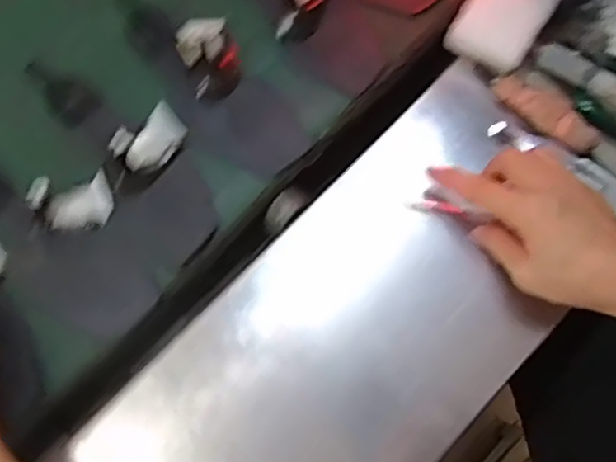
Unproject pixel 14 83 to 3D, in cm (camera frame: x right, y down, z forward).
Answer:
(-27.5, -13.8, 62.1)

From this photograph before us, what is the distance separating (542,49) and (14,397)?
0.489 metres

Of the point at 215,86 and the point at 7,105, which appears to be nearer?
the point at 215,86

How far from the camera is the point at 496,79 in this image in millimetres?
526

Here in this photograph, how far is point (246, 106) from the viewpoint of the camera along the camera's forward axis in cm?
57.0

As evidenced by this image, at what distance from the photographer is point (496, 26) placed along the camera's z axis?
519 mm

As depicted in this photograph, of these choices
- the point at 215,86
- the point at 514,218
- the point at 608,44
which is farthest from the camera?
the point at 215,86

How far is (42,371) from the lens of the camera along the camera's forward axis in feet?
1.658

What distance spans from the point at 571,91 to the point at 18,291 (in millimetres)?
471

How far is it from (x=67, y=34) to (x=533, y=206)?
458mm

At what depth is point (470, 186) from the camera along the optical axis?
46.4cm

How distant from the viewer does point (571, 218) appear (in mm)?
420

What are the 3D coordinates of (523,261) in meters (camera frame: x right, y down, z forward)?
(0.147, 0.021, 0.442)

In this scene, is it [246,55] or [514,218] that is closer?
[514,218]

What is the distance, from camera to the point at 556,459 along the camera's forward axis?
0.546 m

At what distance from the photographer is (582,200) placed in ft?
1.416

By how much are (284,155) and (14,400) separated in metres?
0.285

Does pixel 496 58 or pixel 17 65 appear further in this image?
pixel 17 65

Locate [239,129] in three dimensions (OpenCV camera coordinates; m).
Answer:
(-0.059, -0.088, 0.566)

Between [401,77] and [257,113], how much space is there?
127 mm

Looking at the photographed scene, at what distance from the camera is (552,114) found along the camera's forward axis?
495 millimetres

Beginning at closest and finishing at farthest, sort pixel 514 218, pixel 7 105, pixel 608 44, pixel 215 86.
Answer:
pixel 514 218
pixel 608 44
pixel 215 86
pixel 7 105

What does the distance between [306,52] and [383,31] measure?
7.1 centimetres
